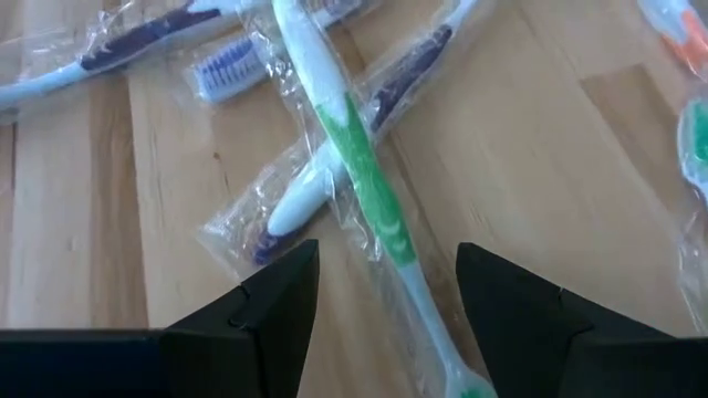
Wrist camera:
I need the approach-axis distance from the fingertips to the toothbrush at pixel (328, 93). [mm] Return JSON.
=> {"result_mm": 30}
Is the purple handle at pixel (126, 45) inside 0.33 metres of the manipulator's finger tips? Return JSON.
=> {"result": true}
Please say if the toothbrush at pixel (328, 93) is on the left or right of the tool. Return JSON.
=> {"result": "left"}
